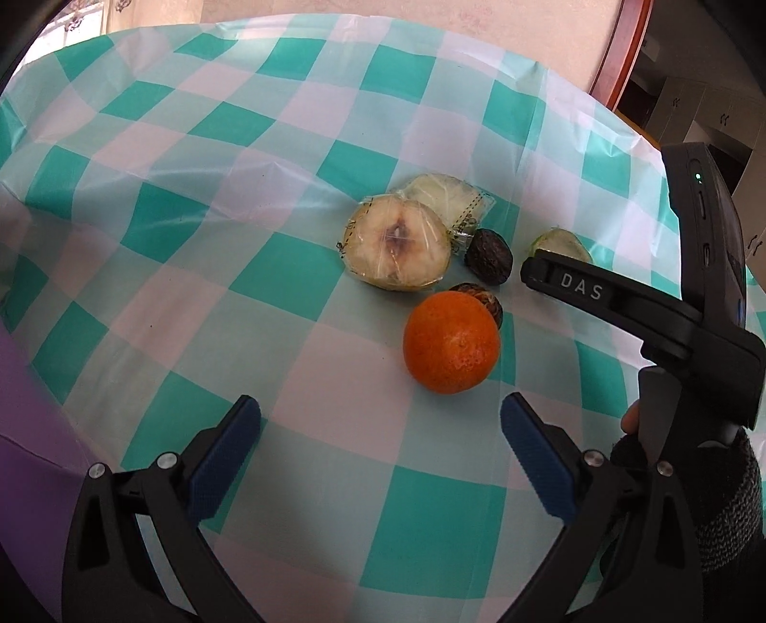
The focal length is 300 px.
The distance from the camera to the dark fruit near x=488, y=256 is 7 inches.
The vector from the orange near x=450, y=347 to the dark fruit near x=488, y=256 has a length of 4 inches.
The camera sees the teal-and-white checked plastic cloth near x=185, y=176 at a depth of 6 inches.
